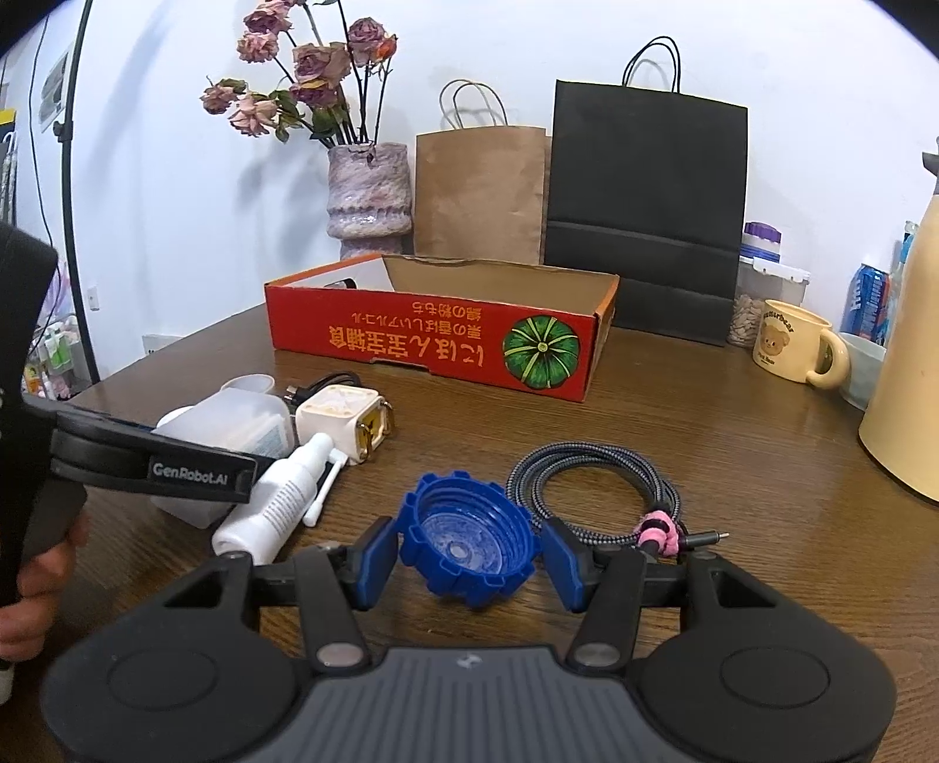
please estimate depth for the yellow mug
Approx. 39.6cm
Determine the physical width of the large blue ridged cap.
Approx. 4.7cm
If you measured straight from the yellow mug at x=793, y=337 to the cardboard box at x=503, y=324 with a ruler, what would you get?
Approx. 35.5cm
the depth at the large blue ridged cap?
Approx. 14.7cm
